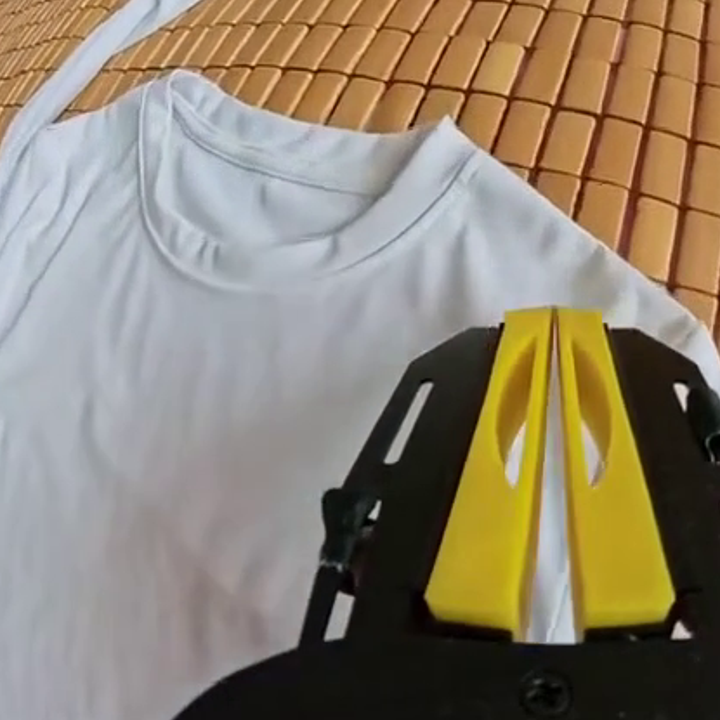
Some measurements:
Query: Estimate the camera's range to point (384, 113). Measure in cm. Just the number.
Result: 26.1
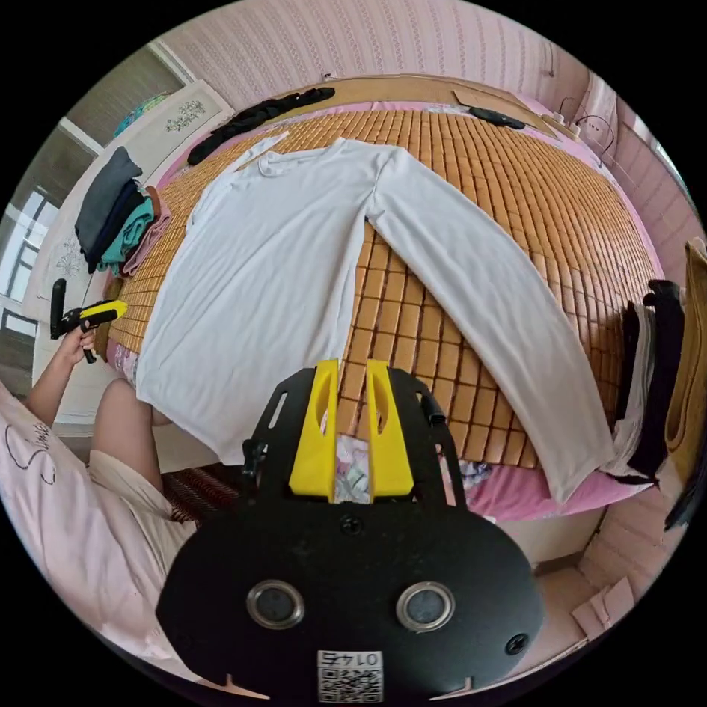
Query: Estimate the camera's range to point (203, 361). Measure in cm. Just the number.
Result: 28.7
